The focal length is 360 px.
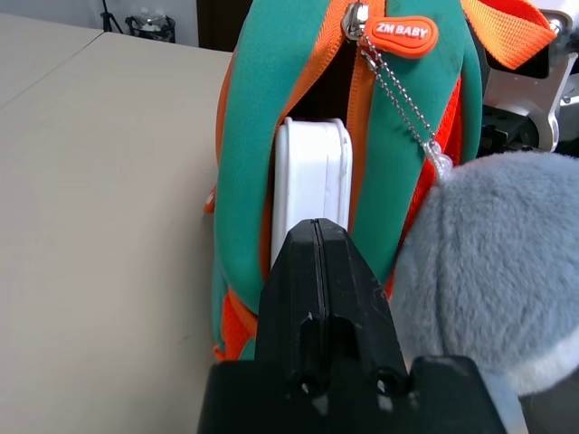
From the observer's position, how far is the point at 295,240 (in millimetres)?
104

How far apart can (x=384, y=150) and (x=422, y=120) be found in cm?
1.8

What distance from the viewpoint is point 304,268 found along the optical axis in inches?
3.68

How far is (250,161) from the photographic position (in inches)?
5.73

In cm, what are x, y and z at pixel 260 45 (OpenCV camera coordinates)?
(-1.3, -6.9, 14.2)

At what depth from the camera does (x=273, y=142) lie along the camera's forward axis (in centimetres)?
14.8

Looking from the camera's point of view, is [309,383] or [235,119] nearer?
[309,383]

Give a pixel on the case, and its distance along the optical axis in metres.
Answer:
(311,185), 0.144 metres

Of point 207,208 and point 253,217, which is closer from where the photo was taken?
point 253,217

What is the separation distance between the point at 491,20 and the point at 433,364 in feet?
0.55

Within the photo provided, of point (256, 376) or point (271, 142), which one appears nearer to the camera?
point (256, 376)

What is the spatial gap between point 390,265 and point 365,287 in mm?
73

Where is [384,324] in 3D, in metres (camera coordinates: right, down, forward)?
(0.020, 0.023, 0.079)

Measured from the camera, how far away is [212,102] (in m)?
0.53

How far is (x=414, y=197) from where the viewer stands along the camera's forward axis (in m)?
0.15

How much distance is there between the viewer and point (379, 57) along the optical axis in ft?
0.44

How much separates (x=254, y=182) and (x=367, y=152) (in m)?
0.05

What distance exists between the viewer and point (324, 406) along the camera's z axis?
0.06m
